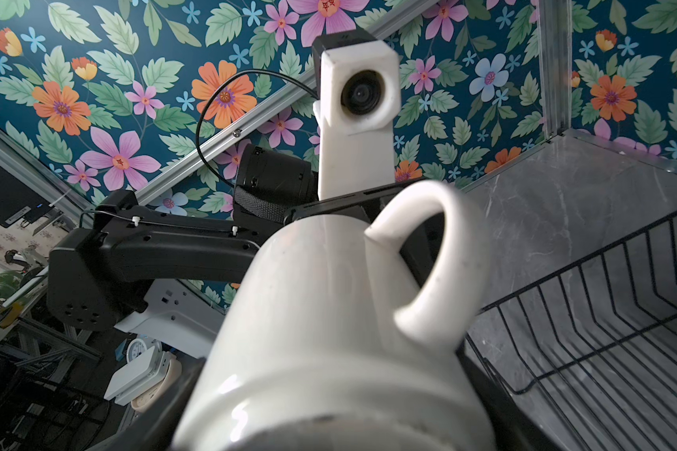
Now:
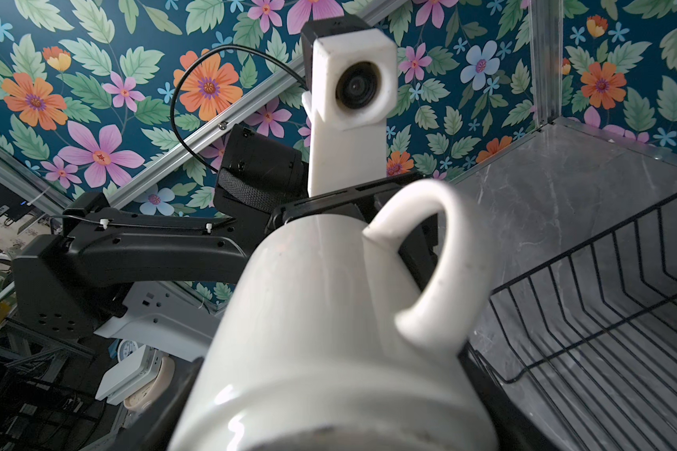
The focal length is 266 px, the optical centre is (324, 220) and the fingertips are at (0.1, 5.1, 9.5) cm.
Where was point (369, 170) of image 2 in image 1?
[376, 175]
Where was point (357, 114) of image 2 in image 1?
[362, 119]
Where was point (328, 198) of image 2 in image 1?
[336, 201]
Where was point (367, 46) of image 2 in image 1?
[370, 55]
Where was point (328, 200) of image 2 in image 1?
[336, 203]
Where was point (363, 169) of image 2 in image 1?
[369, 174]
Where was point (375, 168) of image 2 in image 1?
[381, 174]
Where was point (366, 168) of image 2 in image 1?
[372, 173]
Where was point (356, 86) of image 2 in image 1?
[361, 93]
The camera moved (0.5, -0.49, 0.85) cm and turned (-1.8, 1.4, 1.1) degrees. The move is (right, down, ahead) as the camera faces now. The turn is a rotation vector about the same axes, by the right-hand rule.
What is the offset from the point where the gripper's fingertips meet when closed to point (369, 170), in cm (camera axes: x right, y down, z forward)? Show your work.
Same point in image 1: (376, 175)
Lens distortion: small
With the camera's turn undone = (376, 175) rotated by (1.8, -1.4, -1.1) degrees = (369, 166)
Parallax in y = 166 - 170 = -4 px, too small to triangulate
Depth by eye ~ 15.3 cm
Right of the camera ~ 2.6 cm
Down from the camera ~ -2.7 cm
From the fingertips = (right, down, depth) - fingertips = (2.6, -2.7, 15.3) - (0.1, 5.1, 9.5) = (2.5, -7.8, 5.8) cm
Would the fingertips close on that exact spot? no
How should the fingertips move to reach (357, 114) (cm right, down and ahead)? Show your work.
Same point in image 1: (362, 119)
Lens distortion: small
With the camera's turn undone = (362, 119) rotated by (1.8, -1.4, -1.1) degrees = (354, 109)
Parallax in y = 109 - 114 = -5 px, too small to triangulate
Depth by eye ~ 12.8 cm
Right of the camera ~ 1.6 cm
Down from the camera ~ -4.8 cm
From the fingertips = (right, down, depth) - fingertips = (1.6, -4.8, 12.8) - (0.1, 5.1, 9.5) = (1.5, -9.9, 3.3) cm
Would the fingertips close on that exact spot? no
